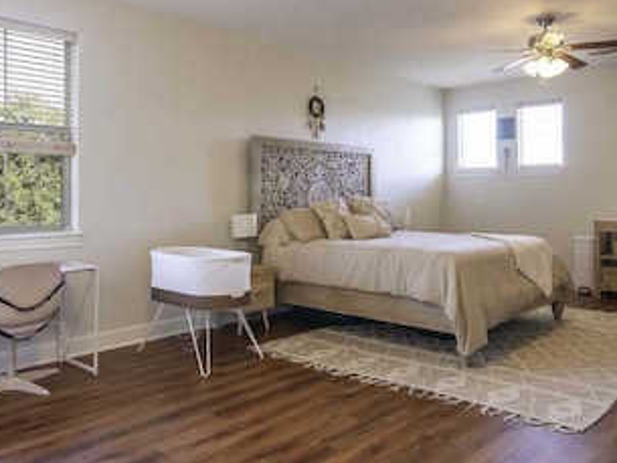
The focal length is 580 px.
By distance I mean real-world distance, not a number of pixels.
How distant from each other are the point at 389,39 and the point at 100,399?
387 cm

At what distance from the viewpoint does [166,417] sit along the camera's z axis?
3115 mm

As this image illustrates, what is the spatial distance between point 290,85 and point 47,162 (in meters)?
2.46

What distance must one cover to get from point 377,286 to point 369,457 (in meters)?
1.86

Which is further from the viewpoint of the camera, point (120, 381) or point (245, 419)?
point (120, 381)

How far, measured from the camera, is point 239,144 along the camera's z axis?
529 centimetres

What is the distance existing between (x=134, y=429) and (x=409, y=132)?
17.2ft

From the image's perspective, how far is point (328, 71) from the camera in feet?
20.1

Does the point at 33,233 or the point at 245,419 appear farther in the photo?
the point at 33,233

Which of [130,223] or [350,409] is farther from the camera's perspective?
[130,223]

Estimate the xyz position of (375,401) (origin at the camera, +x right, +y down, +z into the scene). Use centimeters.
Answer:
(39, 96, 325)

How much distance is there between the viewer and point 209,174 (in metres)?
5.07

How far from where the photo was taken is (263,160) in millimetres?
5399

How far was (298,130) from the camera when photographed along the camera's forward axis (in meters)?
5.82

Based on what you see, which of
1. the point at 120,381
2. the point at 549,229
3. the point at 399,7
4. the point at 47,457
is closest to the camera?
the point at 47,457

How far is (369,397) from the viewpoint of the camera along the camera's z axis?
3.32 meters

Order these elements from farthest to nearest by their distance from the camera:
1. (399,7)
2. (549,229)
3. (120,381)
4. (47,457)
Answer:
(549,229) > (399,7) > (120,381) > (47,457)

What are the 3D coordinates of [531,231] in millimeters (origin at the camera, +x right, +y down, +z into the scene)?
(2788, -6, 7015)

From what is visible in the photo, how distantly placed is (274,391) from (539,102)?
5219mm

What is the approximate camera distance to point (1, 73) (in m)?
3.95

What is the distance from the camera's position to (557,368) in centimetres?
369

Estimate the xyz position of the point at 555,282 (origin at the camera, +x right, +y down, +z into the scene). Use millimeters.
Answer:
(2077, 418, 4710)

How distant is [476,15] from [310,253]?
7.75ft
